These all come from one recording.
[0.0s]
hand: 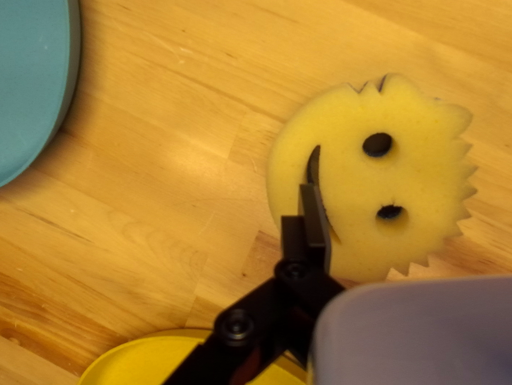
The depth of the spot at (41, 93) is 25.7 cm.
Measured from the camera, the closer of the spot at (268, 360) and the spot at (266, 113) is the spot at (268, 360).
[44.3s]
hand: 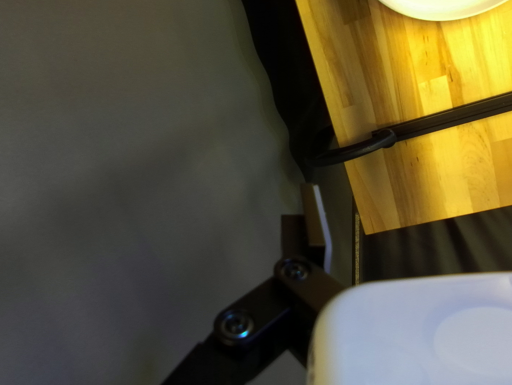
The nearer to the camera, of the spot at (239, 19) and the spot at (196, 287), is the spot at (196, 287).
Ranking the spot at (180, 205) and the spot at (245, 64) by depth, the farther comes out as the spot at (245, 64).
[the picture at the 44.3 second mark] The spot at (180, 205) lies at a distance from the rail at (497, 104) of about 38.4 cm.
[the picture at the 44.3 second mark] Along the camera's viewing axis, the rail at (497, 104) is 44.1 cm out.
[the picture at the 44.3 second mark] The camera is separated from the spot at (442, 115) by 45.6 cm.
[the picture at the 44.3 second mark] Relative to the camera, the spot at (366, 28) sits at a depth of 43.4 cm.
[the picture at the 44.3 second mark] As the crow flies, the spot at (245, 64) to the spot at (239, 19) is 5.8 cm.
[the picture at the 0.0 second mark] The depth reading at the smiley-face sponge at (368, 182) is 19.0 cm.
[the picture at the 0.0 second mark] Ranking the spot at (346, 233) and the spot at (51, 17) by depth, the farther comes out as the spot at (51, 17).
